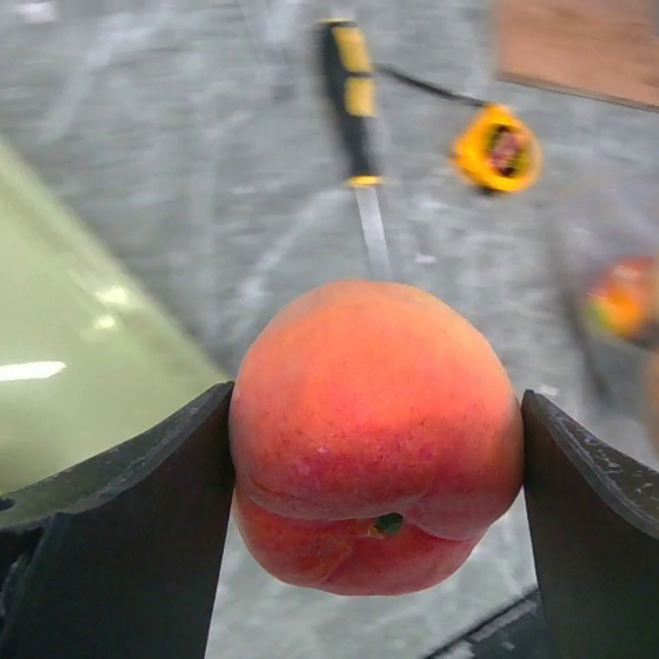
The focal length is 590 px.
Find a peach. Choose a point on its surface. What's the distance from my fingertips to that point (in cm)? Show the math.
Where the fingertips would meet: at (386, 403), depth ≈ 14.9 cm
Peach: at (378, 433), depth ≈ 11.6 cm
Forward = object depth - fingertip depth = 11.6 - 14.9 = -3.3 cm
Right of the fingertips ≈ 0.0 cm
Down from the fingertips ≈ 0.2 cm
Straight-line distance = sqrt(forward^2 + right^2 + down^2) = sqrt((-3.3)^2 + 0.0^2 + 0.2^2) = 3.3 cm
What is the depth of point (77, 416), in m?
0.30
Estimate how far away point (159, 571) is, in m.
0.09
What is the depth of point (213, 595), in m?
0.12
